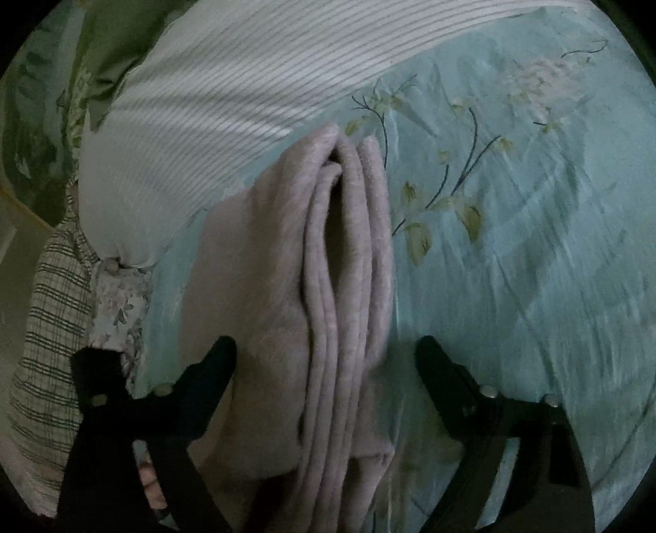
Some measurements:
lens-to-white ribbed blanket at pixel 204,102 distance:
25.6 centimeters
nearer item, the spot at 510,367 vs the spot at 449,74:
The spot at 510,367
the spot at 458,322 depth:
9.8 centimeters
the spot at 520,225 depth (from camera):
8.8 centimeters
distance from the white ribbed blanket at pixel 204,102 to the spot at 510,367:
39.9 centimeters
camera depth of the spot at 270,367:
9.5 centimeters
the spot at 487,99 distance from viewpoint:
11.1 centimeters
